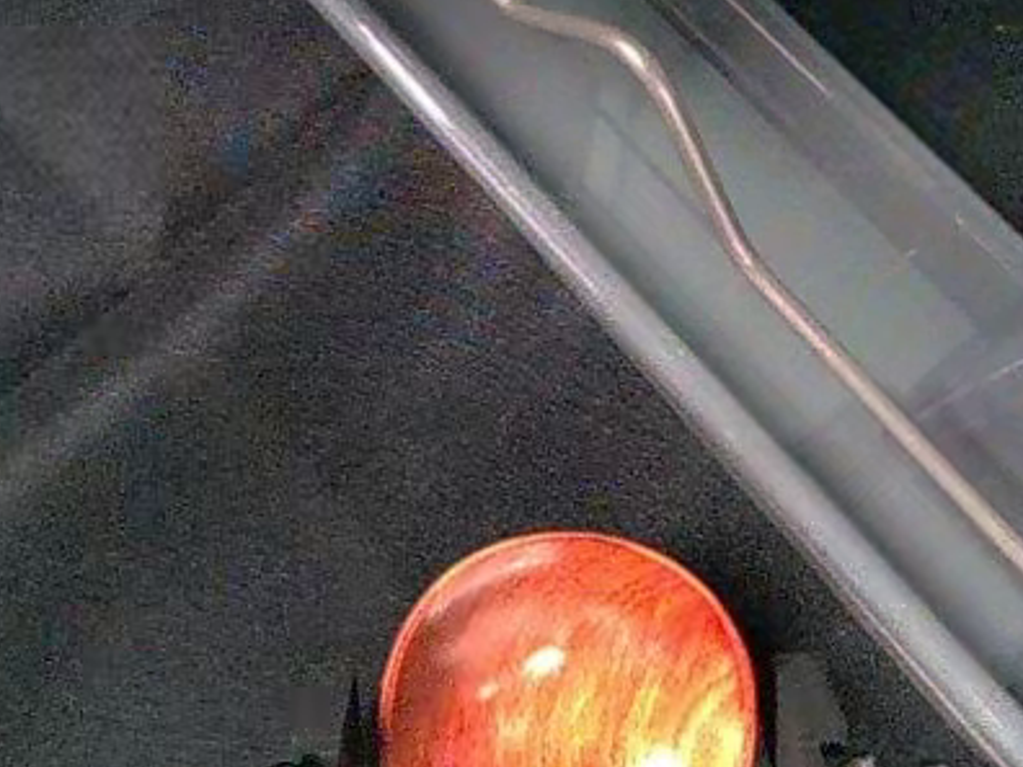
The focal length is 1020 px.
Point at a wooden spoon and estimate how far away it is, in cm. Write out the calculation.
Position in the image: (567, 688)
Endpoints: (380, 735), (756, 705)
Size in the image = sqrt((756 - 380)^2 + (735 - 705)^2) = 377 px
Actual size: about 6.3 cm
Distance = focal length * actual size / size in the image = 1020 * 6.3 / 377 = 17.0 cm
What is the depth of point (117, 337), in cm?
20.8
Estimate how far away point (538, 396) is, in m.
0.200
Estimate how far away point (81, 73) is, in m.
0.222
